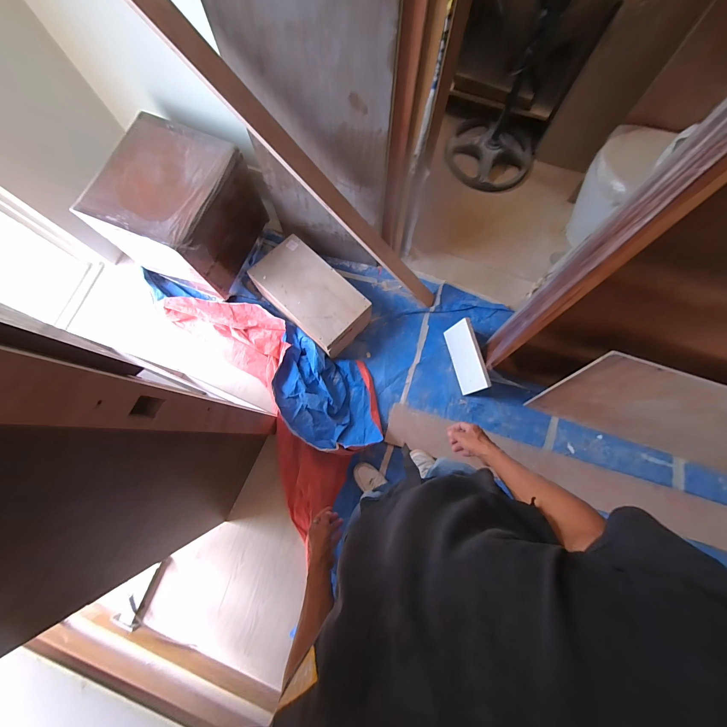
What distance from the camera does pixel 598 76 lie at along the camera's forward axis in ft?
4.73

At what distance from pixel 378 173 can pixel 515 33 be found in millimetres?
1073

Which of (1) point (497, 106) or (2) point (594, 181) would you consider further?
(1) point (497, 106)

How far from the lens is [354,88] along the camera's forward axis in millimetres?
856

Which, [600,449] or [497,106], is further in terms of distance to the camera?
[497,106]

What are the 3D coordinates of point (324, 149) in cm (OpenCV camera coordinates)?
(-12.7, -70.6, 104.3)

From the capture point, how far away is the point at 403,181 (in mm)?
1196

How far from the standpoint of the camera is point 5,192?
1.32 m

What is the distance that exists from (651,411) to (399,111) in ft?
4.53

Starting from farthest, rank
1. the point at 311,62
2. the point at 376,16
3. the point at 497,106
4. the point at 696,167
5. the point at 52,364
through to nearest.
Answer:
the point at 497,106
the point at 311,62
the point at 376,16
the point at 696,167
the point at 52,364

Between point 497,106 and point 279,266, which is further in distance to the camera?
point 497,106

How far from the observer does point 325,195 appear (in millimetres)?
1101

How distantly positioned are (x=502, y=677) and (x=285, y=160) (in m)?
1.19

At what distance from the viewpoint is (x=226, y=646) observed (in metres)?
1.25

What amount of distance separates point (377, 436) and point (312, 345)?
0.49 metres

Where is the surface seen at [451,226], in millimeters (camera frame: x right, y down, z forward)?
(507, -791, 1828)

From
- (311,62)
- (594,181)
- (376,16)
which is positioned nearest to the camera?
(376,16)

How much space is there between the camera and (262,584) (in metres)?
1.31

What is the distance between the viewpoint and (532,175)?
1798mm

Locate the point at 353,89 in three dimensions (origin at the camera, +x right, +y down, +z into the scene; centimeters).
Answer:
(-2.7, -74.3, 85.6)

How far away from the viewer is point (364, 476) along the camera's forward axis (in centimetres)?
133.7

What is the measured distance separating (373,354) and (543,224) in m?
1.24

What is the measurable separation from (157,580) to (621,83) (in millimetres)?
2916
